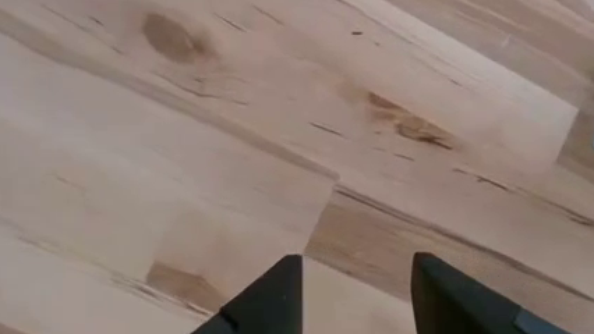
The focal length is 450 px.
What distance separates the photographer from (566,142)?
0.23 meters

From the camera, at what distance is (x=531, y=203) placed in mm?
233

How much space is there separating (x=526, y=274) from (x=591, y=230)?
0.146 feet

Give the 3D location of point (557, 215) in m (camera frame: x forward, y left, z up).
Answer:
(0.234, -0.140, -0.026)

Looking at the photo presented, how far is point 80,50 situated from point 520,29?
8.63 inches

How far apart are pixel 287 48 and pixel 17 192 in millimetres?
144

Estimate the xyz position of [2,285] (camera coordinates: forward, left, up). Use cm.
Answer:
(21.1, 13.6, -5.5)

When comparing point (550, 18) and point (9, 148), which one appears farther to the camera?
point (550, 18)

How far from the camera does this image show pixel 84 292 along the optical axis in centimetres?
21.4

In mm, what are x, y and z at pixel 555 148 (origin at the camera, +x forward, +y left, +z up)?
(235, -138, 10)

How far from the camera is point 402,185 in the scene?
0.23m

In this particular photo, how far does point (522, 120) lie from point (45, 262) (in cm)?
24.7

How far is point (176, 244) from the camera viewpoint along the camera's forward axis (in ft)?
0.72

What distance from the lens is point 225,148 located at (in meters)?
0.22

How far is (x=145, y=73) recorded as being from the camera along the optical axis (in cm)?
21.9

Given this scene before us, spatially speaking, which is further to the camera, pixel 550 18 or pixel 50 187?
pixel 550 18

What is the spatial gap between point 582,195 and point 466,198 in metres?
0.07

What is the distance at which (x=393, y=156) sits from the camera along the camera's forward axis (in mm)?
228

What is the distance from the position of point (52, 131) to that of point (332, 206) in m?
0.14

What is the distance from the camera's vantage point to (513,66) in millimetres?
234
